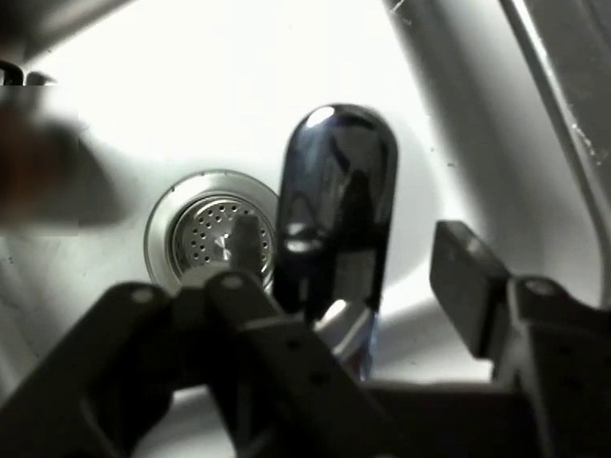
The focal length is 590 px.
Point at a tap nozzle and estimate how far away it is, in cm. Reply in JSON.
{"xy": [341, 181], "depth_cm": 13.6}
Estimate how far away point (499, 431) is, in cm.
8.6
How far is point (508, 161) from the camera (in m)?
0.38
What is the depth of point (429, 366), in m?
0.41
